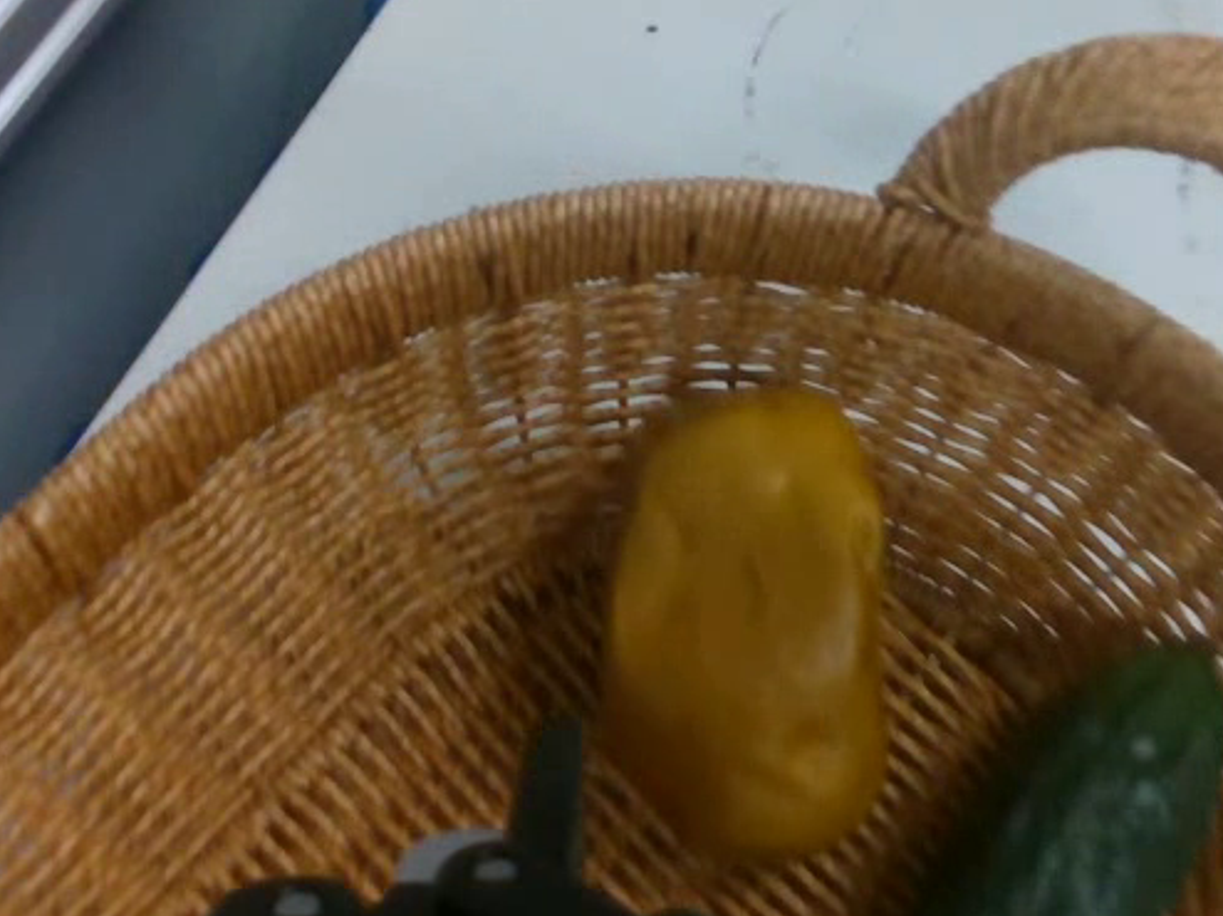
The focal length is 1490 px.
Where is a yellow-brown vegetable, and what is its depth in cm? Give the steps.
Pixel: (746, 726)
Opposite edges: (741, 397), (746, 855)
Size in the image = √((746 - 741)² + (855 - 397)²) = 458 px
Real size ≈ 8.6 cm
Depth = focal length × real size / size in the image = 1490 × 8.6 / 458 = 28.0 cm
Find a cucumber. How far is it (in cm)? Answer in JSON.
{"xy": [1060, 899], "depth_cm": 26.1}
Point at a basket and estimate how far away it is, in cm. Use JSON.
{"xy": [268, 642], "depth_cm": 30.3}
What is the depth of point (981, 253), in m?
0.28
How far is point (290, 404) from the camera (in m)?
0.28
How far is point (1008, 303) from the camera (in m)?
0.28
